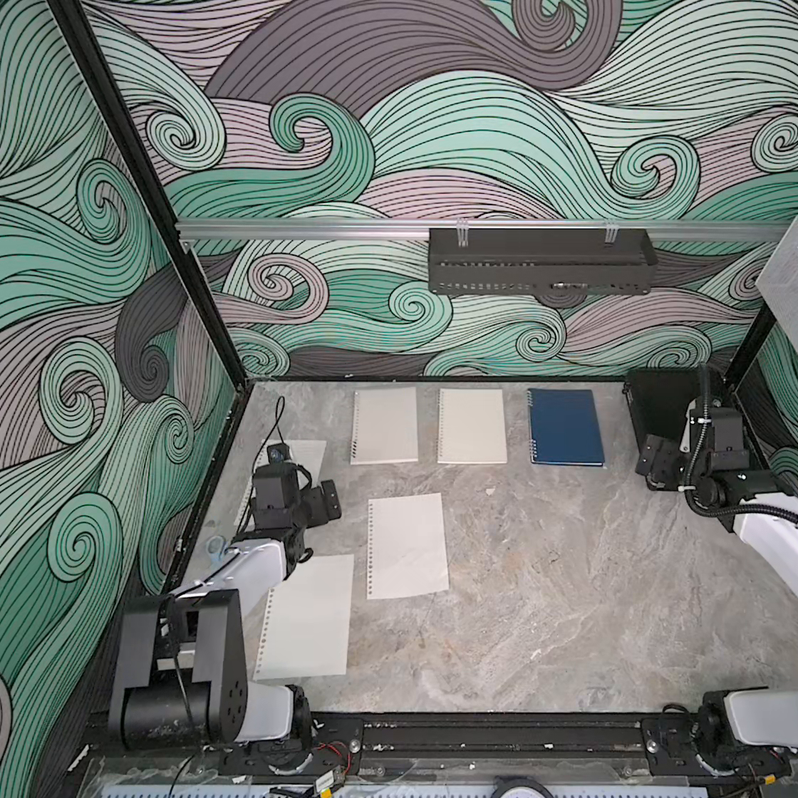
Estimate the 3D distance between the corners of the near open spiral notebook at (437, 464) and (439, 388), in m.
0.205
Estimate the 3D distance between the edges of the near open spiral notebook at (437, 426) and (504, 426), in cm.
14.7
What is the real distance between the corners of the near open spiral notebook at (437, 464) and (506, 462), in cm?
14.3
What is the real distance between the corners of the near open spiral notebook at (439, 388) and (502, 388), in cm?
14.6
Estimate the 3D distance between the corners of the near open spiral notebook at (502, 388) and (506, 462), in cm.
20.1
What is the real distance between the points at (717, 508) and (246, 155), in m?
0.908
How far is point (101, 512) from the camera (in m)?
0.813
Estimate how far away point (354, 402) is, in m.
1.179
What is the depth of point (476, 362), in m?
1.244
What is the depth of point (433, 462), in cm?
107.7
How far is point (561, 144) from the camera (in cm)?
87.3
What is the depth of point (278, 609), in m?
0.888
